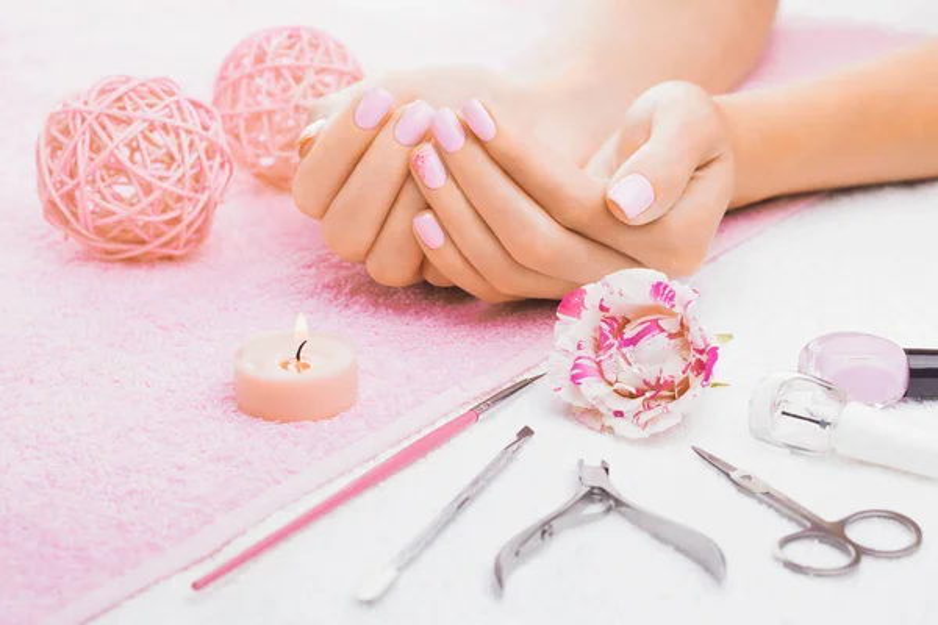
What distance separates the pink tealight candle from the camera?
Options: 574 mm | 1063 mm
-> 574 mm
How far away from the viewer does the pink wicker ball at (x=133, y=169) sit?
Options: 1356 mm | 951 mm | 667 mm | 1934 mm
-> 667 mm
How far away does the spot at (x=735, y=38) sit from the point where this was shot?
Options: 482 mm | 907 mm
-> 907 mm
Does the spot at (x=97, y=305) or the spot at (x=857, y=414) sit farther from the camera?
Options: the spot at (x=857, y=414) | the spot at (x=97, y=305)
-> the spot at (x=97, y=305)
